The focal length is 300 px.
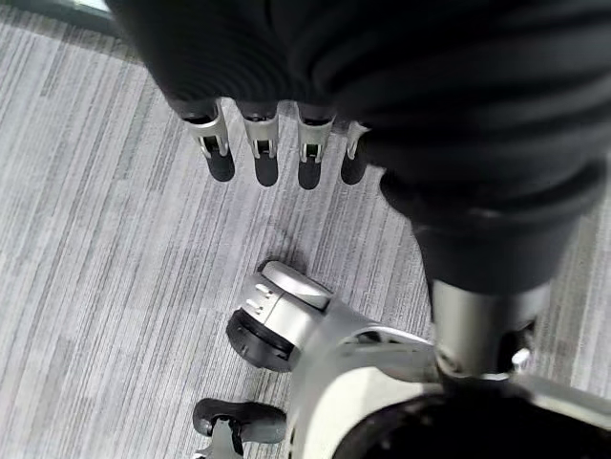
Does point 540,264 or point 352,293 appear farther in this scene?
point 352,293

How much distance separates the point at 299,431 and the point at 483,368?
14.1 centimetres

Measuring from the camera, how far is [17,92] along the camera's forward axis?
0.573m

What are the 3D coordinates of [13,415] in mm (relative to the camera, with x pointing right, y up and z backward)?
(-565, -321, -549)

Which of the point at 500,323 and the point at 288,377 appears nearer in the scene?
the point at 500,323

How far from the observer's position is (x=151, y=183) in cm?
59.8

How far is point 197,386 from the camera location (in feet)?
1.939

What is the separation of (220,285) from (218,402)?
0.756 feet

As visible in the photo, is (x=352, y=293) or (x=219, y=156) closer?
(x=219, y=156)

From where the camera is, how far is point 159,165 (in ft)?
1.971

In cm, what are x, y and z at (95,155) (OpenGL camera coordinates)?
(-42.6, 18.0, -58.7)

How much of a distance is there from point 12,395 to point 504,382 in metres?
0.808

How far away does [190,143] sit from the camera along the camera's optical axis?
610 mm

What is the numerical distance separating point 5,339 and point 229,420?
45.3 cm

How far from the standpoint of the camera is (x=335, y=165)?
64.4 centimetres

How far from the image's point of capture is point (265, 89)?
0.220ft

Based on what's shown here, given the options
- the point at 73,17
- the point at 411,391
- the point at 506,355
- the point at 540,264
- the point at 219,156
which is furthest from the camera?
the point at 73,17

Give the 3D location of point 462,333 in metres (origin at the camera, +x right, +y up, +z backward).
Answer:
(0.041, -0.023, -0.080)

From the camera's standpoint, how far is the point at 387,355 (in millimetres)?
174

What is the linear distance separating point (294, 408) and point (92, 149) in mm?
634

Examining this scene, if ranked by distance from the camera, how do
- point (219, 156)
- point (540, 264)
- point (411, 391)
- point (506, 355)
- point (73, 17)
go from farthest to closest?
point (73, 17), point (219, 156), point (411, 391), point (506, 355), point (540, 264)

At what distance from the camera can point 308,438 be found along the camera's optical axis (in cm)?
17.1

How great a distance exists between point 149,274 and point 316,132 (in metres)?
0.566
